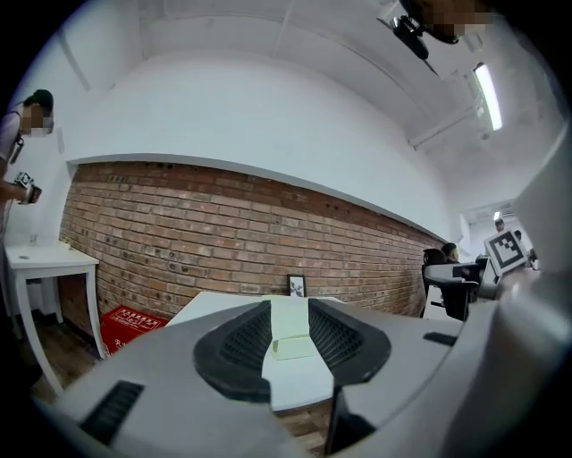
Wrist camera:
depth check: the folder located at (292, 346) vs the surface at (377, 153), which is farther the surface at (377, 153)
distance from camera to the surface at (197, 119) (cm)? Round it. 58 cm
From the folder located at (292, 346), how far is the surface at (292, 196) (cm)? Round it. 77 cm
